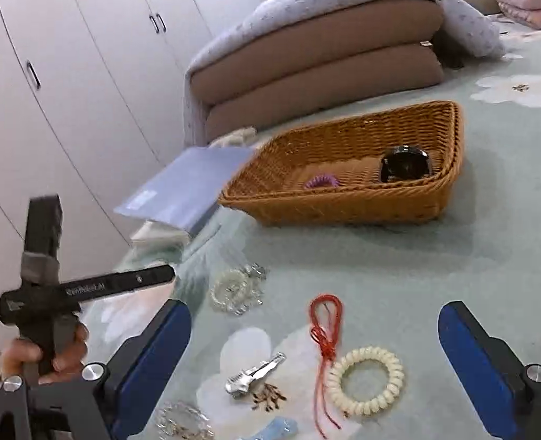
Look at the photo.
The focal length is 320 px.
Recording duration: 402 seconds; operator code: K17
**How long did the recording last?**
402 seconds

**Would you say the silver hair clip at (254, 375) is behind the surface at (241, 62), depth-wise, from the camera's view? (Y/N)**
N

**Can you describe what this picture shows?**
Small accessories and a brown basket sit on a pale green floral bed cover, with a gripper in the foreground, folded bedding behind and white cabinets to the left.

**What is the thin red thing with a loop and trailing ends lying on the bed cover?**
It is a red cord that looks like a string bracelet.

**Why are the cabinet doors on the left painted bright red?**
The cabinet doors are white, not red.

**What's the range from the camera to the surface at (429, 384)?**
Roughly 7.0 in.

